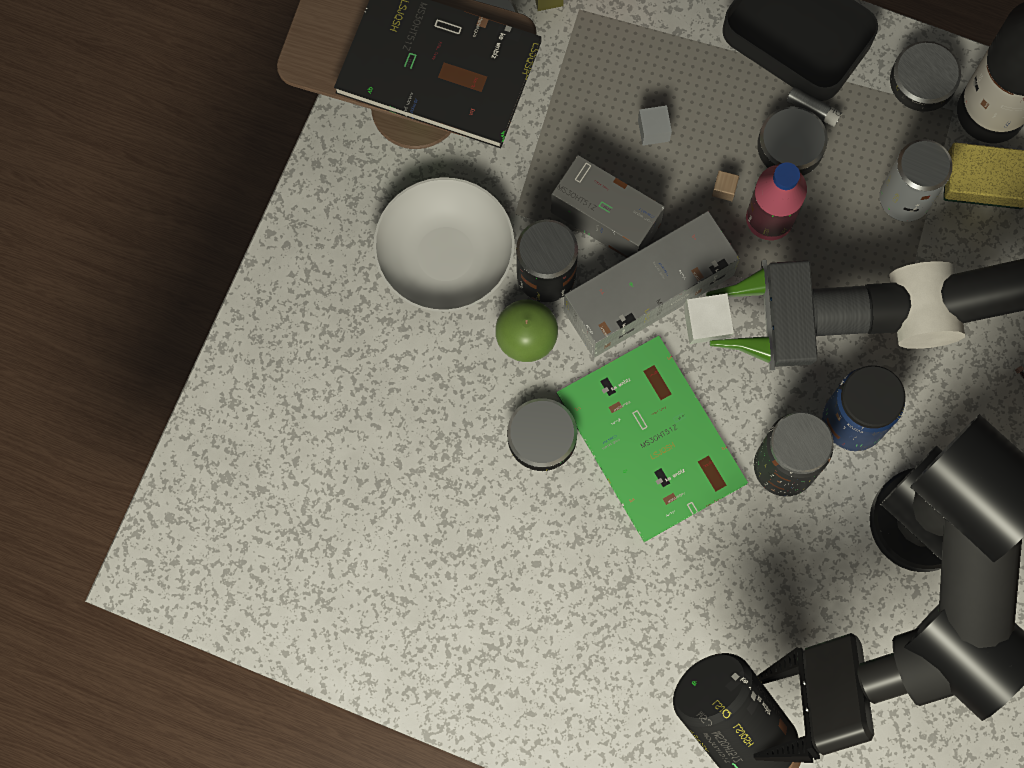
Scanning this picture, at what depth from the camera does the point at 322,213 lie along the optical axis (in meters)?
2.26

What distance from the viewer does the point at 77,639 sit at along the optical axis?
2.84 m

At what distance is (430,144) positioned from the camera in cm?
227.5

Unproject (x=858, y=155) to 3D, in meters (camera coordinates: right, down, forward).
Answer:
(0.441, -0.291, 2.272)

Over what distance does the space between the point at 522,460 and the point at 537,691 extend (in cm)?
27.5

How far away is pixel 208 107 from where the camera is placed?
3047 mm

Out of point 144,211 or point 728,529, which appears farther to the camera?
point 144,211

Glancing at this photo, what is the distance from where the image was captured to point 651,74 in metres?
2.30

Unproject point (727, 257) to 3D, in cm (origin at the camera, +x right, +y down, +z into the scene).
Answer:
(26.1, -15.3, 216.6)

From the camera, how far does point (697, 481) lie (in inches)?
85.33

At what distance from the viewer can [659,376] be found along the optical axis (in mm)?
2198

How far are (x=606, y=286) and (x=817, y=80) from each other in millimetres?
411

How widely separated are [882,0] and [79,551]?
163.9 centimetres

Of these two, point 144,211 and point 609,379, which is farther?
point 144,211

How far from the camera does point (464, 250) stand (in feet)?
7.37

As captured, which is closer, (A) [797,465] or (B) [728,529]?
(A) [797,465]

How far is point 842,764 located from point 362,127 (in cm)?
98.7
